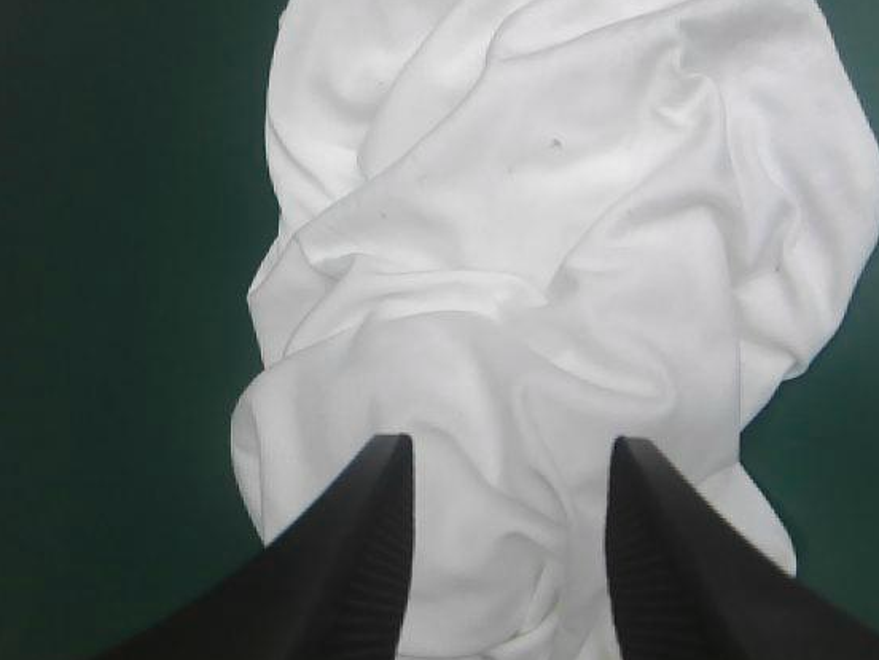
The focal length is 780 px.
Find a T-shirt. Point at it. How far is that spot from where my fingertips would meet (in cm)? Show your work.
Where the fingertips would meet: pixel (510, 492), depth ~ 12.2 cm
T-shirt: pixel (553, 243), depth ~ 25.8 cm
Forward = object depth - fingertip depth = 25.8 - 12.2 = 13.6 cm
Right of the fingertips ~ 1.6 cm
Down from the fingertips ~ -4.6 cm
Distance = sqrt(forward**2 + right**2 + down**2) = sqrt(13.6**2 + 1.6**2 + (-4.6)**2) = 14.4 cm
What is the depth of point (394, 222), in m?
0.273
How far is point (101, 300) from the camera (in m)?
0.368
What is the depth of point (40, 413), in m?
0.379
